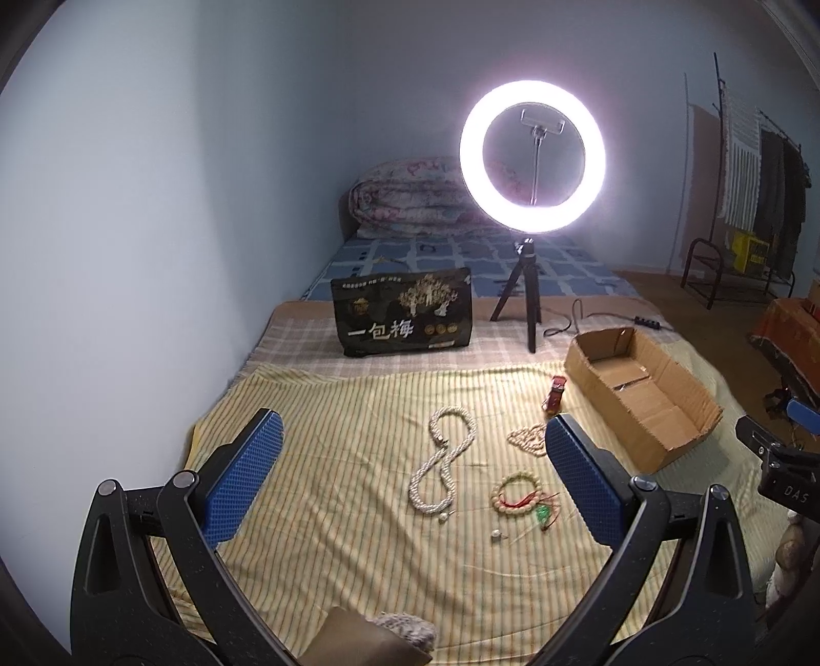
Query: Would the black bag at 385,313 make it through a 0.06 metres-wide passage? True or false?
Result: false
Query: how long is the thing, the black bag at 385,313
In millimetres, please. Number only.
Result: 233
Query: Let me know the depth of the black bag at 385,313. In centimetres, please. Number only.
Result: 53.2
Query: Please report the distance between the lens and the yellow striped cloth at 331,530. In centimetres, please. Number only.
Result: 28.0
